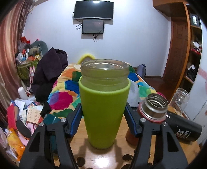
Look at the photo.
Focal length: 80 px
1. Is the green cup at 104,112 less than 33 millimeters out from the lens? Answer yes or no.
no
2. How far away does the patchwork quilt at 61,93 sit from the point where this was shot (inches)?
It's 17.2 inches away.
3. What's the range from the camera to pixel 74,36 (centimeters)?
The camera is 127.1 centimeters from pixel 74,36.
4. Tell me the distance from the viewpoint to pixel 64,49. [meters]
I'd estimate 1.363 meters.
